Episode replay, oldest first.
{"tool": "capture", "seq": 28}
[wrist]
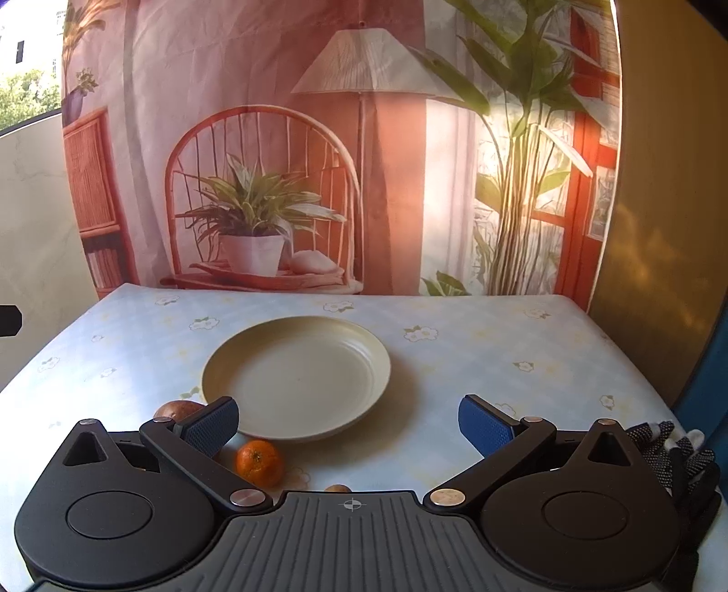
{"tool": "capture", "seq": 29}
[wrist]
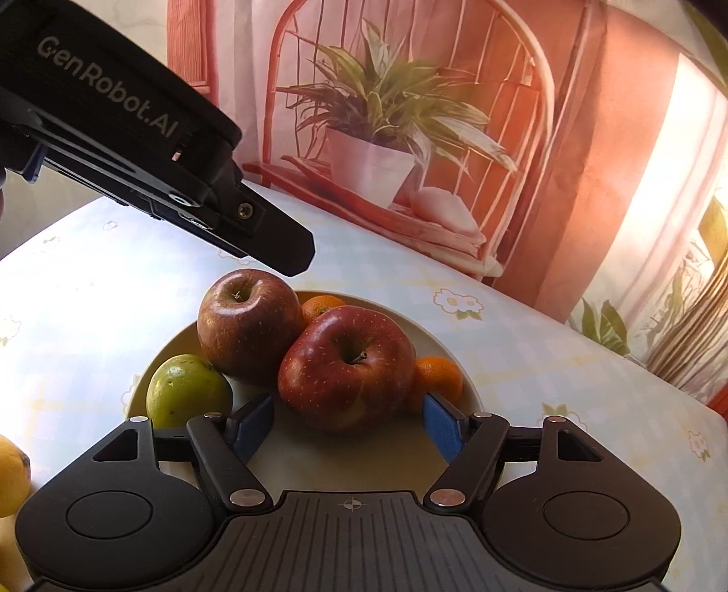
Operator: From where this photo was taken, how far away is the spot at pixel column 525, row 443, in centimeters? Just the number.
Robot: 8.0
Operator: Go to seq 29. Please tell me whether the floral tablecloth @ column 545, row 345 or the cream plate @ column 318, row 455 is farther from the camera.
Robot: floral tablecloth
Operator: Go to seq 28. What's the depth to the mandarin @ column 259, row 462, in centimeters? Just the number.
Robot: 23.5
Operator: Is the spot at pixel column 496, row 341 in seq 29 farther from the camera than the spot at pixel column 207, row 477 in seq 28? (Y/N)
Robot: Y
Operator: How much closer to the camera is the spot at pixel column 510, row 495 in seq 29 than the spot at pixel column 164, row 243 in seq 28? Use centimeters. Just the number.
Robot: 61.0
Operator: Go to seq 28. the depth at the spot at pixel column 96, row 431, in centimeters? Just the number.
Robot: 7.1
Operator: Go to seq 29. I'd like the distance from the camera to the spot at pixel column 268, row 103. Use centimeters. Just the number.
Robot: 44.7
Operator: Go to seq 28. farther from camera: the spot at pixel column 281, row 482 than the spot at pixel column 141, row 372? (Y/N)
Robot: N
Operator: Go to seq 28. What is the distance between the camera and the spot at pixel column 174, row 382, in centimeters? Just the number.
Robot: 35.7
